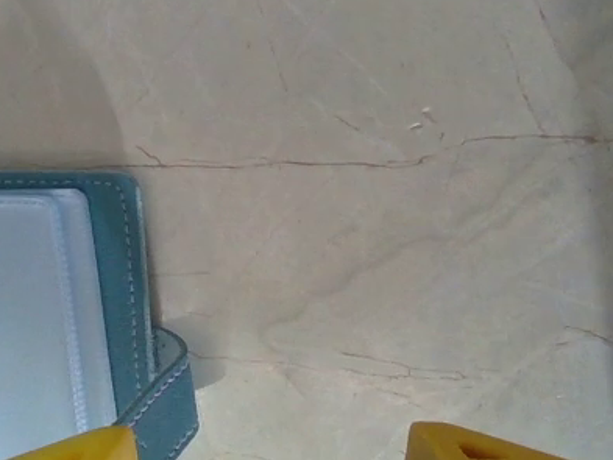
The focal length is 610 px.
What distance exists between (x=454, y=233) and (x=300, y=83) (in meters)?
0.049

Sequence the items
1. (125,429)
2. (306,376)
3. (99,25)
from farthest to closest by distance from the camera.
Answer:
(306,376)
(99,25)
(125,429)

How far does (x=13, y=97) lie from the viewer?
0.142m

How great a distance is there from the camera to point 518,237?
0.144 m

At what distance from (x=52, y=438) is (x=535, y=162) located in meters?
0.138

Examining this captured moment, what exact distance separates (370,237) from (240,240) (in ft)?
0.102

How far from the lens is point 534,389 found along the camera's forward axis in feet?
0.508

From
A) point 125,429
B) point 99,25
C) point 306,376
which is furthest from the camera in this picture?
point 306,376

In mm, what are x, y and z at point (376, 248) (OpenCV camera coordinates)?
(16, 4, 147)

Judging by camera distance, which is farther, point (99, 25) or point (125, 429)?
point (99, 25)

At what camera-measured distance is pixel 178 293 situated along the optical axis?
154mm

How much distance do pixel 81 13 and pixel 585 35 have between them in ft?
0.359

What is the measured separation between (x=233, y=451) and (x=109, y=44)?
110 millimetres

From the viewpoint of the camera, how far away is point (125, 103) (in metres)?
0.141

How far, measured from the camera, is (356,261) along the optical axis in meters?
0.148

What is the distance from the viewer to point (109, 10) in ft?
0.443

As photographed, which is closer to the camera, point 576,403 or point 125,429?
point 125,429

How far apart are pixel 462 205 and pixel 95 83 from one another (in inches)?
3.52

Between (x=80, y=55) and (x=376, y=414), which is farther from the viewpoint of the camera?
(x=376, y=414)

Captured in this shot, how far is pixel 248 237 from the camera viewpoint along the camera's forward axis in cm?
14.8

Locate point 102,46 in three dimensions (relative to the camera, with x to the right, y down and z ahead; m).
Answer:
(-0.047, -0.042, 0.137)

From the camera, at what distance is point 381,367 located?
0.156 meters

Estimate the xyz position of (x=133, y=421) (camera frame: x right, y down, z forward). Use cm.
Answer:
(-3.7, 4.1, 12.7)
